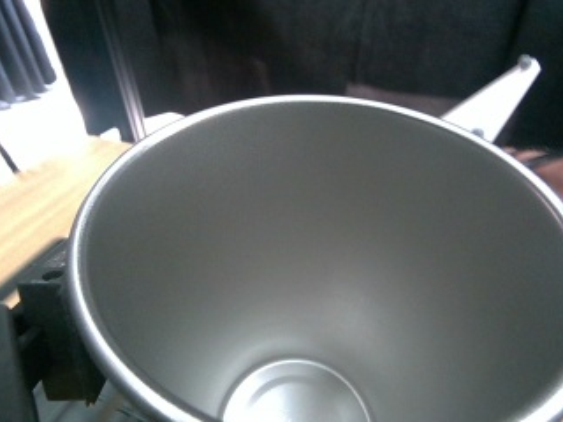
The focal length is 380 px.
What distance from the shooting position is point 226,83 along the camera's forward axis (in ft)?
4.484

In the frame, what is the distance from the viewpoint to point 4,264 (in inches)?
13.07

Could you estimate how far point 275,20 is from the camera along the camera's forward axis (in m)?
1.161

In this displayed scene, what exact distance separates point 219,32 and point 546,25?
91.3cm

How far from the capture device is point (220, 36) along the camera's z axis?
1.270 m

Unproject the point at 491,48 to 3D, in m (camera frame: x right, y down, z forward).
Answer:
(0.521, -0.404, 0.955)

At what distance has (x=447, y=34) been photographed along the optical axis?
985 millimetres

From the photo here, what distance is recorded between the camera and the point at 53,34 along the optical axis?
1.201 metres

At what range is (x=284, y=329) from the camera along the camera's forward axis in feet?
0.411

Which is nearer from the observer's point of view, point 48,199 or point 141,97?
point 48,199

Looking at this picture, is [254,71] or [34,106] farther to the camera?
[34,106]

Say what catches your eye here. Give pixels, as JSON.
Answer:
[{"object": "grey plate", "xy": [495, 97]}]

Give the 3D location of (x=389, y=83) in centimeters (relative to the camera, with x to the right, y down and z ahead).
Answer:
(31.6, -37.3, 112.4)

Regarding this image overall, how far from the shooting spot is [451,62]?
1.016 m

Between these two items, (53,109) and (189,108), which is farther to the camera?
(53,109)

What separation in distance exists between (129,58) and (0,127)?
1.065 m

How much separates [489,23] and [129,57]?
110.4 cm

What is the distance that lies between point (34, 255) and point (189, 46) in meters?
1.193
